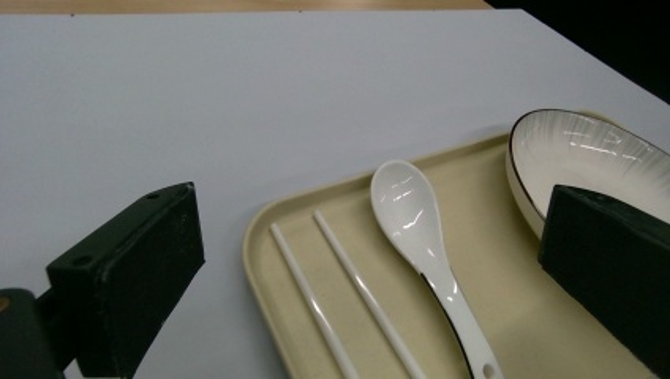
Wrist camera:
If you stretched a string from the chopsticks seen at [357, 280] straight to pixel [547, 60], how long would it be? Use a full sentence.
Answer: Taking depth into account, the chopsticks seen at [357, 280] and pixel [547, 60] are 16.5 in apart.
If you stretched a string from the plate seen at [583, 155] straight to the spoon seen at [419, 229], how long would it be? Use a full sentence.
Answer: Taking depth into account, the plate seen at [583, 155] and the spoon seen at [419, 229] are 7.4 in apart.
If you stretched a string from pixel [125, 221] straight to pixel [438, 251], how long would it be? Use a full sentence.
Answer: Taking depth into account, pixel [125, 221] and pixel [438, 251] are 6.1 in apart.
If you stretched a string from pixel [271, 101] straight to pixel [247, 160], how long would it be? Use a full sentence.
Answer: Taking depth into account, pixel [271, 101] and pixel [247, 160] are 2.5 in apart.
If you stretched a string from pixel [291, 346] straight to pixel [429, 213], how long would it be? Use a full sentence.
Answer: Taking depth into account, pixel [291, 346] and pixel [429, 213] are 4.1 in apart.
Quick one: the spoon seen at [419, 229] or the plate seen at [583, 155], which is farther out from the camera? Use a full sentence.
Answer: Of the plate seen at [583, 155] and the spoon seen at [419, 229], the more remote from the camera is the plate.
